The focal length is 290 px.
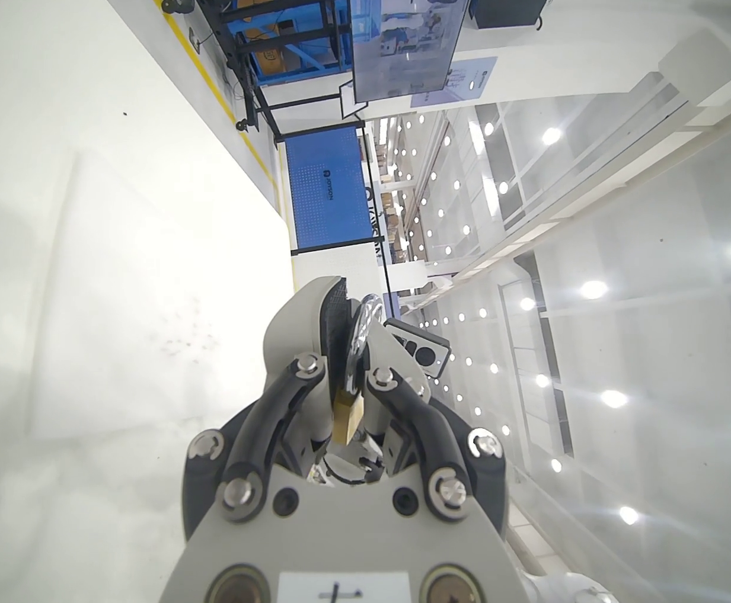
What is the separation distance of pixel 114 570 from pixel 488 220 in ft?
22.89

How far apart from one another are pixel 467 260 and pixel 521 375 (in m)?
2.94

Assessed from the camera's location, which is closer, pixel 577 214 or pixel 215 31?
pixel 215 31

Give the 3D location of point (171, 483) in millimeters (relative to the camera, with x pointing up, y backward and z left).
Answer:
(-171, -245, 182)

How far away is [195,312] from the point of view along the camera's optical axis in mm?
312

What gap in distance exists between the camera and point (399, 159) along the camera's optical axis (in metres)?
7.30

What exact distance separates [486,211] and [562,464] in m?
5.51

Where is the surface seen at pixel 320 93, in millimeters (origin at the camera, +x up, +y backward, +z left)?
(2295, -3072, 496)

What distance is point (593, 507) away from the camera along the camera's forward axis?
5.11 metres

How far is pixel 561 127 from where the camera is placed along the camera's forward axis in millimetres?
4585

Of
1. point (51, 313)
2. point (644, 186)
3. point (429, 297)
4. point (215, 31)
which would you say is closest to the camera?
point (51, 313)

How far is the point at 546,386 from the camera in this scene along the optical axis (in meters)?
5.85

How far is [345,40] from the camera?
92.28 inches

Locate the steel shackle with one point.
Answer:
(364, 318)

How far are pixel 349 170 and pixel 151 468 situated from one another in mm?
3787

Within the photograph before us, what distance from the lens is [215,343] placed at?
350mm

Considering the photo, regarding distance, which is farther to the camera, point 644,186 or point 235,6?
point 644,186

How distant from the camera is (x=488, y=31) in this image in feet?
8.98
